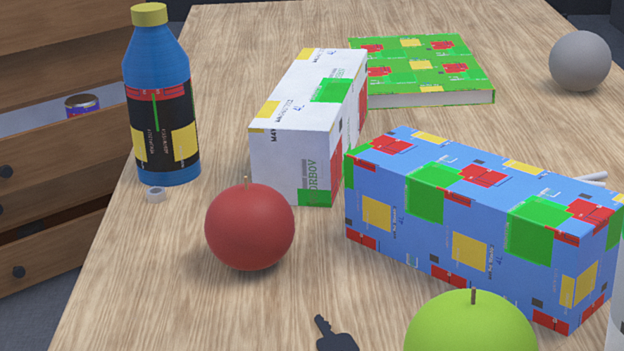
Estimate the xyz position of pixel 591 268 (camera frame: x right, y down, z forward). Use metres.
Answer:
(0.178, 0.059, 0.519)

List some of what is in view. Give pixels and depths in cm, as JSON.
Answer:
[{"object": "bottle", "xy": [160, 101], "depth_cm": 70.3}, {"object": "box", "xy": [310, 126], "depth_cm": 66.8}, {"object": "ball", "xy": [579, 60], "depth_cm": 87.2}, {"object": "book", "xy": [422, 72], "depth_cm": 93.8}]

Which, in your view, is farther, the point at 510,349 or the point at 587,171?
the point at 587,171

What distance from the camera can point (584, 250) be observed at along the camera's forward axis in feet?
1.65

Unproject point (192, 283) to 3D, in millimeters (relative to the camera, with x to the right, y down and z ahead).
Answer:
(-87, 79, 596)

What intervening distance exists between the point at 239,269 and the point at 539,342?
217 millimetres

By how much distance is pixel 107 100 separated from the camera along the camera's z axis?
6.641 ft

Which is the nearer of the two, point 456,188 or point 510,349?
point 510,349

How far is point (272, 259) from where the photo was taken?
0.59 m

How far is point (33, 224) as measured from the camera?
1893 mm

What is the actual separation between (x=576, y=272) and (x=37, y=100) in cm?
148.6

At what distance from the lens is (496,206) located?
530mm

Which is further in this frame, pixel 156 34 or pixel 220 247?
pixel 156 34

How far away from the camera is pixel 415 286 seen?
0.58m

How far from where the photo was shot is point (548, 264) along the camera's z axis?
0.51 meters

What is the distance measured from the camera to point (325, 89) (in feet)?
2.44

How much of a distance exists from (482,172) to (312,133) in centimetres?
15.3

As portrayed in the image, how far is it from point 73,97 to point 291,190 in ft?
4.08
